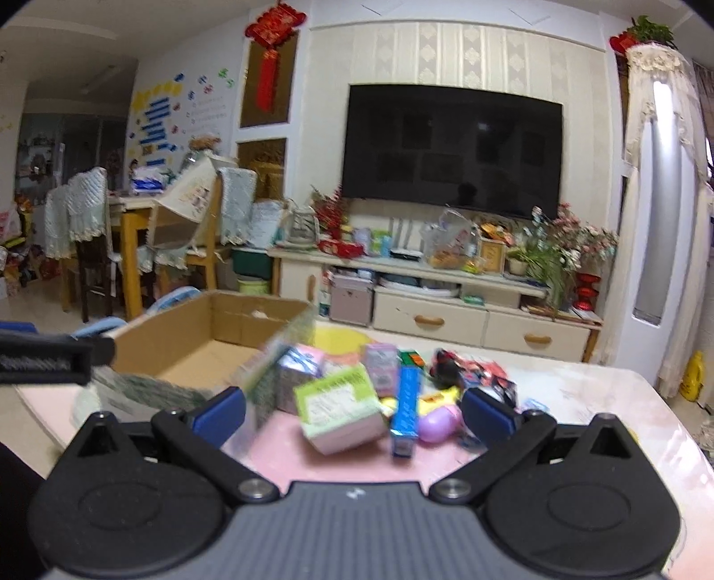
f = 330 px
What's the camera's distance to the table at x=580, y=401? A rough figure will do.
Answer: approx. 45 cm
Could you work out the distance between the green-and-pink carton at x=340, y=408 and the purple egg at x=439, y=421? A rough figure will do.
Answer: approx. 12 cm
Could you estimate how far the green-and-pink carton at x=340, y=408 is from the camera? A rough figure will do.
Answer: approx. 32 cm
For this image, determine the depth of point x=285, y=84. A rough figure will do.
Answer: approx. 161 cm
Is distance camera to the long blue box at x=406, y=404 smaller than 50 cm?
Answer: yes
